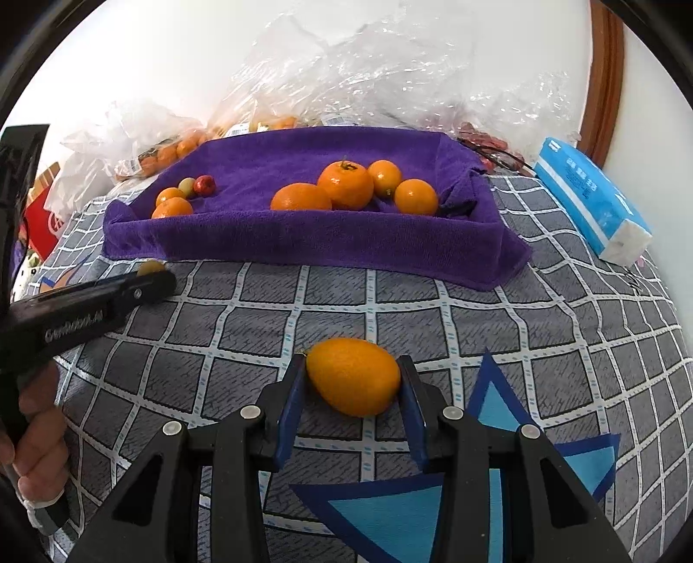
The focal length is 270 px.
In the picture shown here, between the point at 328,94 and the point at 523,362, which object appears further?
the point at 328,94

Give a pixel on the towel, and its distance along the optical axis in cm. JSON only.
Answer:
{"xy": [304, 234], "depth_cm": 15.6}

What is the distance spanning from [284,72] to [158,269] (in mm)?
353

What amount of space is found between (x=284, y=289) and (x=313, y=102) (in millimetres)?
324

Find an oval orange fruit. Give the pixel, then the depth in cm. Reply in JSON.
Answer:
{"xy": [352, 375], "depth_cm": 9.7}

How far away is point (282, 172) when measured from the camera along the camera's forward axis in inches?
10.41

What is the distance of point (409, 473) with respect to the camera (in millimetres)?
91

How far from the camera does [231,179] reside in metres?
0.27

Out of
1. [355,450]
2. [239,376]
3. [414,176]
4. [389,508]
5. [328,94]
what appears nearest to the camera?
[389,508]

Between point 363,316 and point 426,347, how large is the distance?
0.127 ft

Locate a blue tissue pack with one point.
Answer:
[593,199]

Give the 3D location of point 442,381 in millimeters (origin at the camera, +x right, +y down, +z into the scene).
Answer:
(43, 41, 117)

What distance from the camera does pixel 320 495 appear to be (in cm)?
8.4

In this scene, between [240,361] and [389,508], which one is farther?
[240,361]

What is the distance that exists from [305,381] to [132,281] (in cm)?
12.4

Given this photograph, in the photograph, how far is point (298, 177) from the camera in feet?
0.83

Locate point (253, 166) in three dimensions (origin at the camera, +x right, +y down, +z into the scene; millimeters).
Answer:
(-120, -156, 282)

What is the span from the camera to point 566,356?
113mm

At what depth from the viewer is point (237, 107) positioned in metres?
0.32

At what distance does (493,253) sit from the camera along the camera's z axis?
145mm
